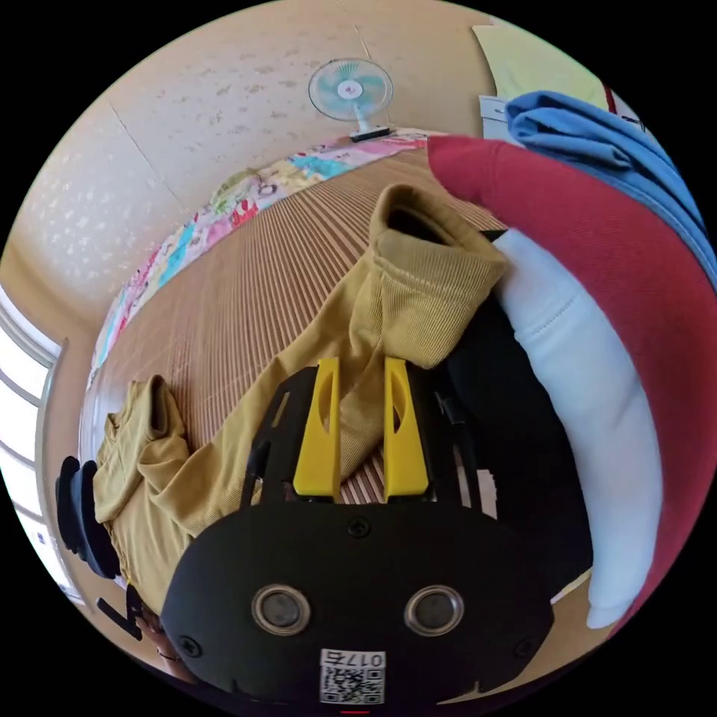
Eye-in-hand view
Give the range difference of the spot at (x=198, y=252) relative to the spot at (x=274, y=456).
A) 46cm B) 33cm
A
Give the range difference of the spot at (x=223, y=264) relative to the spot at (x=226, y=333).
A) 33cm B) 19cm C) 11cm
C
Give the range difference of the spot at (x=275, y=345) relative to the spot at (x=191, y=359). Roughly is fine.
-4cm.
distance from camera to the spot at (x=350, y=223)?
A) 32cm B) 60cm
A
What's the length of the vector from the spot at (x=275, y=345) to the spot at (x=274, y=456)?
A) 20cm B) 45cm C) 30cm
A
